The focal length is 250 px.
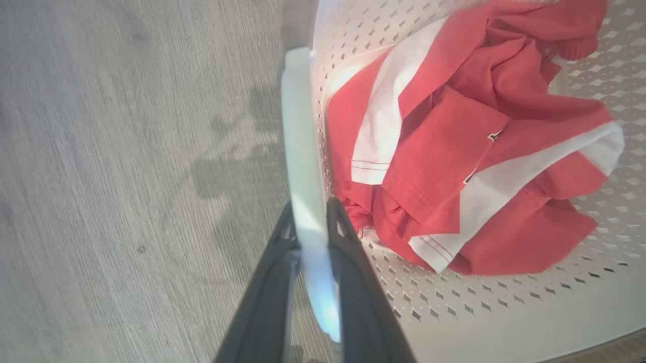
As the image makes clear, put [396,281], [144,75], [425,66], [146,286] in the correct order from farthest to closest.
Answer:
[146,286]
[144,75]
[396,281]
[425,66]

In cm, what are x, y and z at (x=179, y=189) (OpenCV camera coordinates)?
(-17.7, 2.0, 30.6)

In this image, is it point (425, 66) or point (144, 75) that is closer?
point (425, 66)

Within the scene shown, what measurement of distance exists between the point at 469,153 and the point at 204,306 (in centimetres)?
35.9

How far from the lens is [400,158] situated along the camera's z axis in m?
0.194

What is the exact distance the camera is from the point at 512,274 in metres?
0.196

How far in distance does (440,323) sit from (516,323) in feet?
0.176

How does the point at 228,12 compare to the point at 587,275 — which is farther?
the point at 228,12

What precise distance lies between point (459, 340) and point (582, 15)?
254 millimetres

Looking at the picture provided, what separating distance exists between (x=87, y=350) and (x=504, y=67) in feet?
1.889

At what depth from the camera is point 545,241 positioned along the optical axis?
19.2cm

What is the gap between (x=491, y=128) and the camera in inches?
6.58

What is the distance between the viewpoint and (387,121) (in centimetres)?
18.7

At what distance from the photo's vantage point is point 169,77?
290 mm

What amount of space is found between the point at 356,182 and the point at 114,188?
0.301 m

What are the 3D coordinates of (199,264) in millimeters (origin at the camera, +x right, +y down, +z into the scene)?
(-160, 119, 319)

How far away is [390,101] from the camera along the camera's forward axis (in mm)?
184

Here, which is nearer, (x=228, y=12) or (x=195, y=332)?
(x=228, y=12)

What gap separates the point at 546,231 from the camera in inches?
7.59

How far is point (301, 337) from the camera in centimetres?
33.7

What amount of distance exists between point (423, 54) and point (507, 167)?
0.339 feet

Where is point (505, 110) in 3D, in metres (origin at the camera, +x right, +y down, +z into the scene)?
(0.140, -0.049, 0.186)

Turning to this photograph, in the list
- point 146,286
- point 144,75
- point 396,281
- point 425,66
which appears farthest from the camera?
point 146,286
